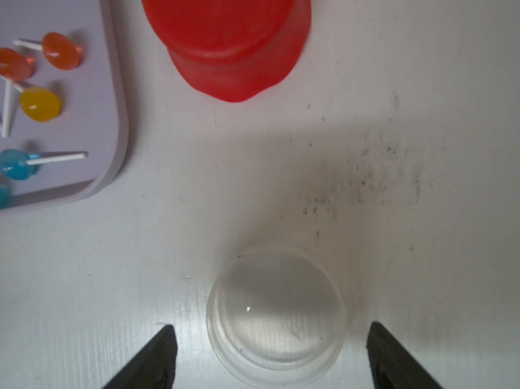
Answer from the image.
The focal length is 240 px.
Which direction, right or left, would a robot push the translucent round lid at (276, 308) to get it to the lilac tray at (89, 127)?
Left.
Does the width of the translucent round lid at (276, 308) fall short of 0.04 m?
No.
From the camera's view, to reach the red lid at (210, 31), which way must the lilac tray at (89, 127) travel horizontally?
Right.
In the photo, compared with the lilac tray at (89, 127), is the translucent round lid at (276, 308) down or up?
Down.
